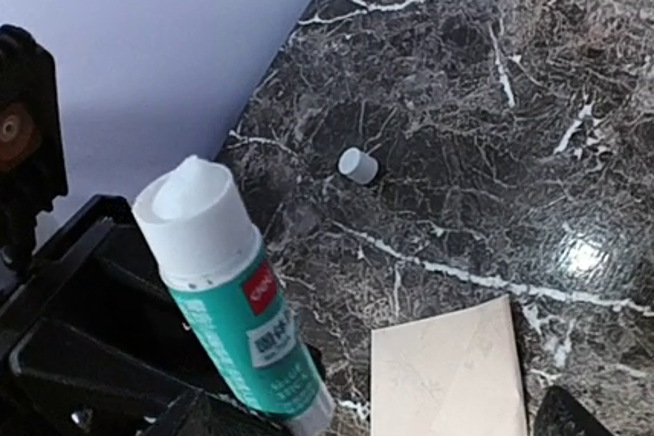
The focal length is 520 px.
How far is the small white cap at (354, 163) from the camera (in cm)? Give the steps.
Real span: about 3.3 cm
Opposite edges: (341, 156), (377, 177)
Span in pixels = sqrt((377 - 341)^2 + (177 - 156)^2) = 42 px
Distance = focal length * real span / span in pixels = 520 * 3.3 / 42 = 40.9 cm
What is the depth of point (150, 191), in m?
0.103
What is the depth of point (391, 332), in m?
0.341
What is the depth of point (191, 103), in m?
0.641
